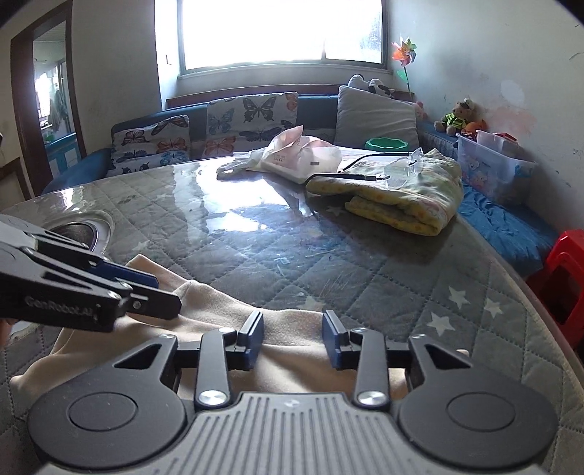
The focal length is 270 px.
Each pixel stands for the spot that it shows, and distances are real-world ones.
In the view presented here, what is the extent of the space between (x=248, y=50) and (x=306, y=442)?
2.899m

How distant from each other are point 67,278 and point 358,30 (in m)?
3.116

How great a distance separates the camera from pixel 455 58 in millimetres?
1283

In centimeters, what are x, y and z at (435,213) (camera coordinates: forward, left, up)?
(25.2, -14.8, 4.0)

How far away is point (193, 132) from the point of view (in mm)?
1659

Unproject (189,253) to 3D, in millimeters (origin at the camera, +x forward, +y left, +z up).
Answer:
(264, 105, -1)

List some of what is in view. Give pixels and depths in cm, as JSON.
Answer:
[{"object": "pink bag", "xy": [299, 154], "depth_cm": 37.4}, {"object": "folded yellow blanket", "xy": [402, 190], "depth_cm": 28.0}]

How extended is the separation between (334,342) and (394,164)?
322mm

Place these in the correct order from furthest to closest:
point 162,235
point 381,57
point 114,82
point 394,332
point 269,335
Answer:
point 381,57 > point 114,82 > point 162,235 > point 394,332 > point 269,335

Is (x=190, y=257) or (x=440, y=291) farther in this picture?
(x=190, y=257)

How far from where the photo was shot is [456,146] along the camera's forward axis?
1.295m

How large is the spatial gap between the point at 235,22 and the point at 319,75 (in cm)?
102.6

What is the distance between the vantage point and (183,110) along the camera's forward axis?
159.9 cm

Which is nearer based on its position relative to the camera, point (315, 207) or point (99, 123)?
point (315, 207)

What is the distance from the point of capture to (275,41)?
2065 mm

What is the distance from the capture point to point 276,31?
2.004 metres

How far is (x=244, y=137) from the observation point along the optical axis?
64.31 inches

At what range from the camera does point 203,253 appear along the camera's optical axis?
26.4 centimetres
